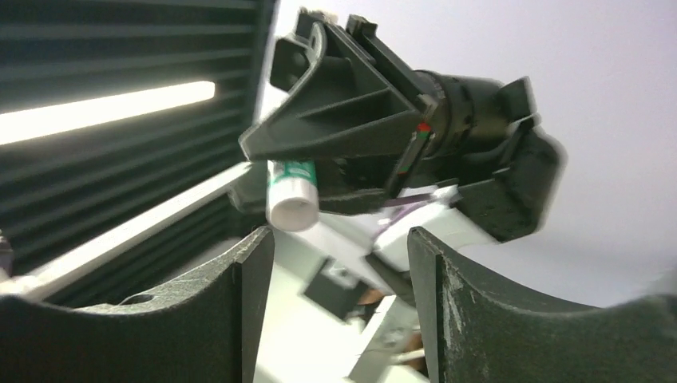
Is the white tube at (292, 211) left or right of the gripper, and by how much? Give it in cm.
1.8 centimeters left
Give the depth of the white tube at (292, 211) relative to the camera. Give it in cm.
about 13.2 centimeters
